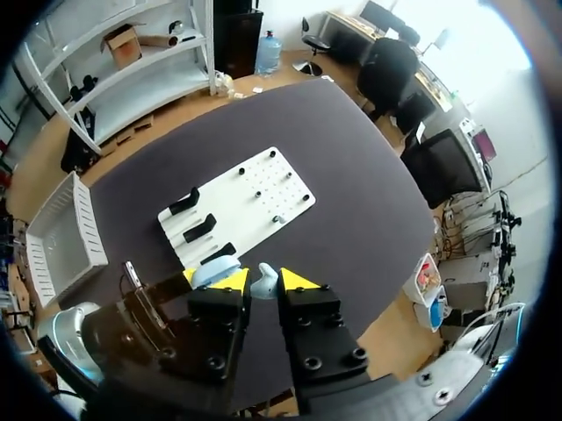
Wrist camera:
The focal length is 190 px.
Input: please estimate depth for the earbud at (263, 286)
Output: 9.8 cm
Input: Camera-to-spot at pixel (427, 239) range?
Output: 42.8 cm
Input: Which one is less deep in the scene, the spot at pixel (176, 201) or the spot at pixel (421, 257)?
Output: the spot at pixel (176, 201)
Input: Give me the range from the camera to the spot at pixel (371, 278).
Output: 36.6 cm
